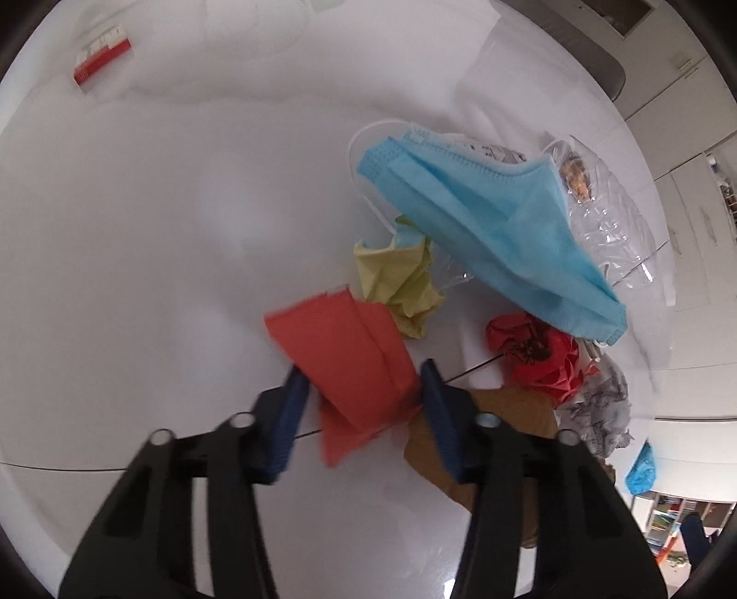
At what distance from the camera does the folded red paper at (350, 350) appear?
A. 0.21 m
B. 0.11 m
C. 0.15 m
B.
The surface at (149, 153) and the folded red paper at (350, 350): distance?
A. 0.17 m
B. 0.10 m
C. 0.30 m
A.
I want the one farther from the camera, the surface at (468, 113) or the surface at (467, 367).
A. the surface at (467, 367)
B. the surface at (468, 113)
B.
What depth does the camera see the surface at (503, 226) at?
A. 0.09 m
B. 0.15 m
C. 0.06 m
A.
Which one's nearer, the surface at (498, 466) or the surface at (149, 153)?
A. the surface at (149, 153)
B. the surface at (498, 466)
B.
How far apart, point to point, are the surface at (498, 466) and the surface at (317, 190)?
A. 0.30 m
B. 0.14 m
B.
